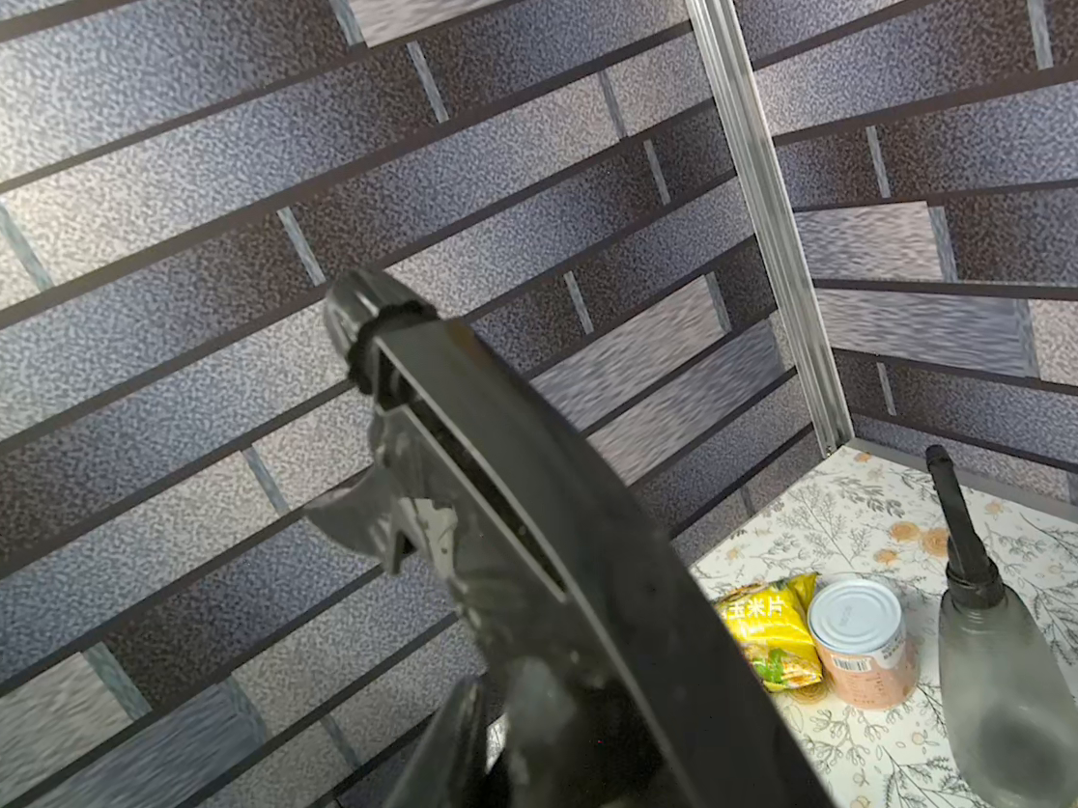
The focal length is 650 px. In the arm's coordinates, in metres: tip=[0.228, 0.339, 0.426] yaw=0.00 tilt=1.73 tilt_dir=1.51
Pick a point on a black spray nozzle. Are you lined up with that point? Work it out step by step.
Black spray nozzle: at (977, 589)
Where the gripper would land, going straight down: (588, 713)
Gap right in the picture ≈ 0.160 m
Gap up in the picture ≈ 0.268 m
Picture right, in the arm's axes = (cos(yaw), sin(yaw)) = (cos(0.00), sin(0.00)) = (1.000, 0.000)
Picture up, in the arm's axes = (-sin(yaw), cos(yaw)) = (0.000, 1.000)
Move = gap right * picture right + gap up * picture up = 0.160 * (1.000, 0.000) + 0.268 * (0.000, 1.000) = (0.160, 0.268) m
New position = tip + move = (0.228, 0.339) + (0.160, 0.268) = (0.388, 0.607) m
Length of the move = sqrt(0.160^2 + 0.268^2) = 0.312 m
Lined up (within 0.02 m)? 0.312 >= 0.02, so no
